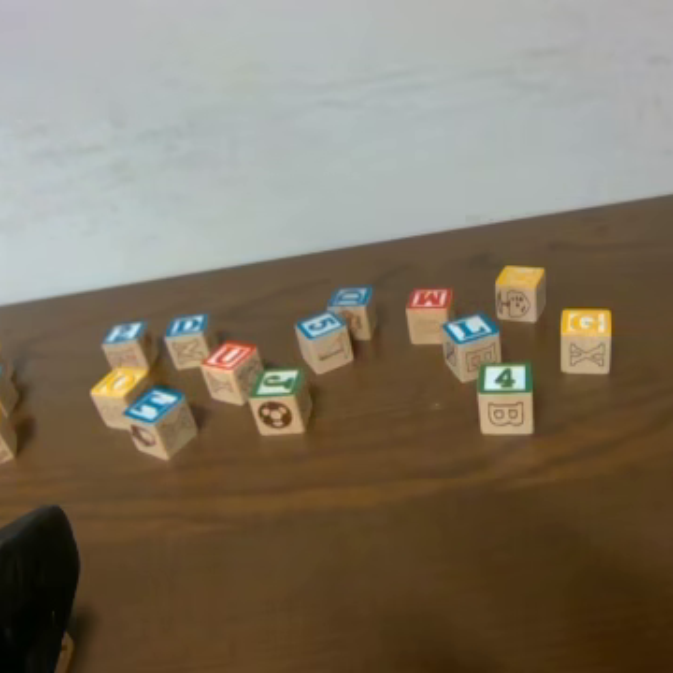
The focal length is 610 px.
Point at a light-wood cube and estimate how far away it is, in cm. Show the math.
Position in the image: (586, 329)
Edge pixels: (586, 309), (586, 372)
Apparent span = 372 - 309 = 63 px
Real span ≈ 4.0 cm
Distance = focal length * real span / apparent span = 610 * 4.0 / 63 = 38.7 cm
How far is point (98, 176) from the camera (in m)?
0.581
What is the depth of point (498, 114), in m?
0.564
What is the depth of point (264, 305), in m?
0.541
